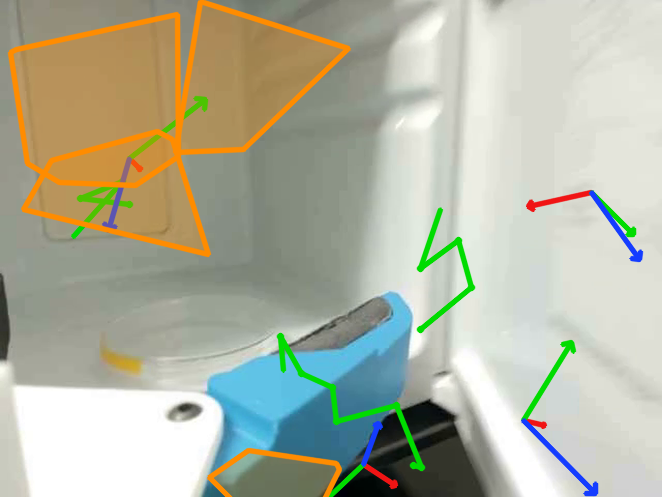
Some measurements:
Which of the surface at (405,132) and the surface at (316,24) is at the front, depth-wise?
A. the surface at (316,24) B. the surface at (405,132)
B
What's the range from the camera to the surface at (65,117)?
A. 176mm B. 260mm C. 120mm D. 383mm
D
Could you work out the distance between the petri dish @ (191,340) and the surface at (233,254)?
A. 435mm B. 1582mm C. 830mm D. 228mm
D
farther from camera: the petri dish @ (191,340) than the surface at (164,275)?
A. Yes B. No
B
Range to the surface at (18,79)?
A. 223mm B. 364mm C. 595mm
B
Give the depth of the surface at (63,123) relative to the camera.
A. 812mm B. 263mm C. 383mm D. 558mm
C
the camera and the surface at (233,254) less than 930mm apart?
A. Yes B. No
A
